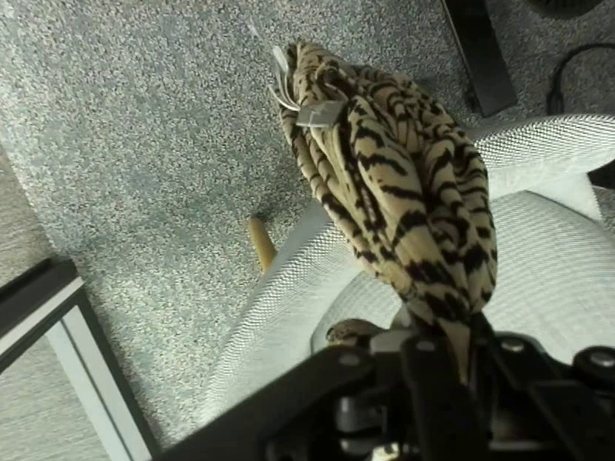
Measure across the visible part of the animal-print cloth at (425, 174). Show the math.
Real size ≈ 5.3 cm
Endpoints: (343, 233), (471, 143)
Size in the image = √((471 − 343)² + (233 − 143)²) = 156 px
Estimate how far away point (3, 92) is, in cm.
108.0
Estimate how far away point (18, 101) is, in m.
1.087
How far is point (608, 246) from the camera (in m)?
0.700
